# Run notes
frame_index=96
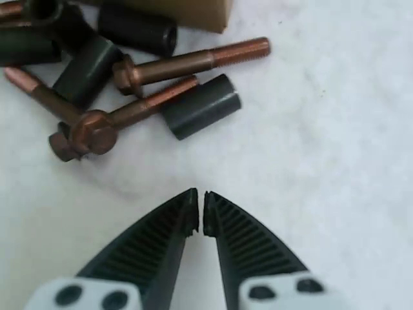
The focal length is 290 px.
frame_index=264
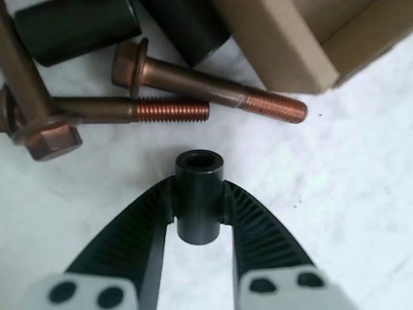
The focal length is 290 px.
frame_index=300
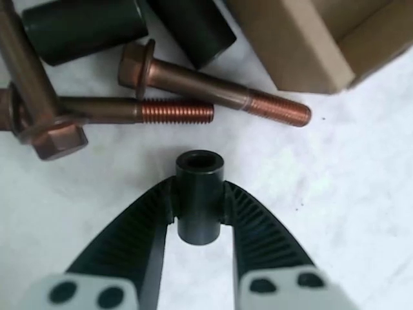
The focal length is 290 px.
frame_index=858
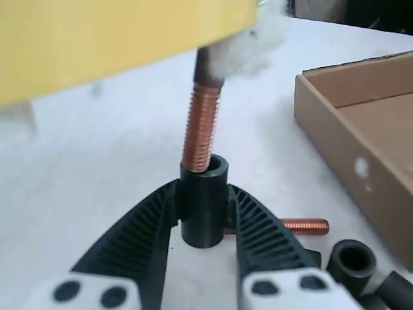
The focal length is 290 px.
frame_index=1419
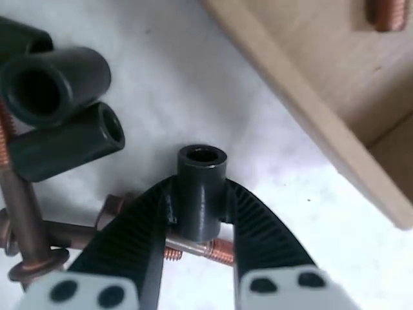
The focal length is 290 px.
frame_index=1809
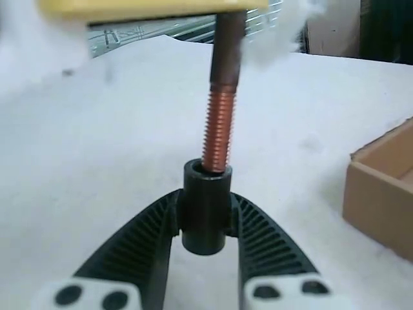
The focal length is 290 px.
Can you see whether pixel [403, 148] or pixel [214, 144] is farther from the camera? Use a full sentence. Of pixel [403, 148] and pixel [214, 144], the more remote from the camera is pixel [403, 148].
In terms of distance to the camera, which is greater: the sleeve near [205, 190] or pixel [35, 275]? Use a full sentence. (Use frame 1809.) When the sleeve near [205, 190] and pixel [35, 275] are compared by camera distance, the farther is pixel [35, 275].
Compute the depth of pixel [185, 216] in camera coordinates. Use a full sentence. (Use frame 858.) Looking through the camera, pixel [185, 216] is about 12.4 centimetres away.
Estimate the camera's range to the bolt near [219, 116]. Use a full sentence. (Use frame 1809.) In camera coordinates, the bolt near [219, 116] has a depth of 9.8 centimetres.
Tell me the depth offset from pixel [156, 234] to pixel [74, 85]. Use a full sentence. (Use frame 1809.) The distance from the camera to pixel [74, 85] exceeds that to pixel [156, 234] by 35.9 centimetres.
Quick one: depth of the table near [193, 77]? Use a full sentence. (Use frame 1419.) The table near [193, 77] appears at a camera distance of 10.4 centimetres.
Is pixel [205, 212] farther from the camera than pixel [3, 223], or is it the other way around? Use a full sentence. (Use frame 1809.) As for pixel [205, 212] and pixel [3, 223], the farther away is pixel [3, 223].
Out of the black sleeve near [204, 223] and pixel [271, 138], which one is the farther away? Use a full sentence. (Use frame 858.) In terms of distance to the camera, between the black sleeve near [204, 223] and pixel [271, 138] the larger belongs to pixel [271, 138].
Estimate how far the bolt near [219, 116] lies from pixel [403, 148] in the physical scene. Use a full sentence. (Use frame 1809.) Between pixel [403, 148] and the bolt near [219, 116], the distance is 14.3 centimetres.
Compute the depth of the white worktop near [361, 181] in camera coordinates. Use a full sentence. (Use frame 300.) Relative to the camera, the white worktop near [361, 181] sits at a depth of 13.5 centimetres.
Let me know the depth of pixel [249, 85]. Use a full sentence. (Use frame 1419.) Pixel [249, 85] appears at a camera distance of 10.6 centimetres.
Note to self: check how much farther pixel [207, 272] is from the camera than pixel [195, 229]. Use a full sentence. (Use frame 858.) The range offset of pixel [207, 272] beyond pixel [195, 229] is 3.7 centimetres.
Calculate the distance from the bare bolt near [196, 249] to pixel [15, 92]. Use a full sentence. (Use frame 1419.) The Euclidean distance from the bare bolt near [196, 249] to pixel [15, 92] measures 8.5 centimetres.
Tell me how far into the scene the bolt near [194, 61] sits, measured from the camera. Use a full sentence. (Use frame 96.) The camera is separated from the bolt near [194, 61] by 13.1 centimetres.
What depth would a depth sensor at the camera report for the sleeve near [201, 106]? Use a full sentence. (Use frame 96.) The distance between the lens and the sleeve near [201, 106] is 12.2 centimetres.
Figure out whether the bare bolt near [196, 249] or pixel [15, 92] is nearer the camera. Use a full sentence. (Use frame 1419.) Between pixel [15, 92] and the bare bolt near [196, 249], the lens is nearest to pixel [15, 92].
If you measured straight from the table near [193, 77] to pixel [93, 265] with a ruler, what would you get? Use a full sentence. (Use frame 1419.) A string stretched from the table near [193, 77] to pixel [93, 265] would measure 6.8 centimetres.
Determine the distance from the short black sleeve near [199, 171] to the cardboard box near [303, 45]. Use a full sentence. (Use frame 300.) The segment joining the short black sleeve near [199, 171] and the cardboard box near [303, 45] has a length of 5.4 centimetres.
